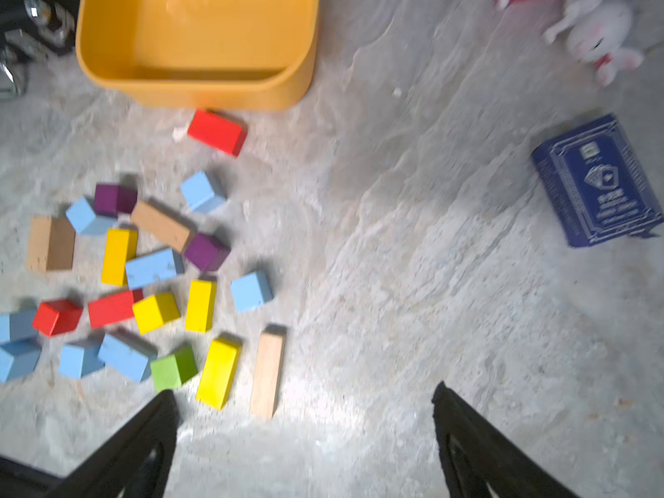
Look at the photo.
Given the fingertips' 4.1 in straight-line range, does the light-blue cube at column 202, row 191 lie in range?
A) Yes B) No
B)
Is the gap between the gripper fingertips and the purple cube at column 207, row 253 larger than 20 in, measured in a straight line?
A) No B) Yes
A)
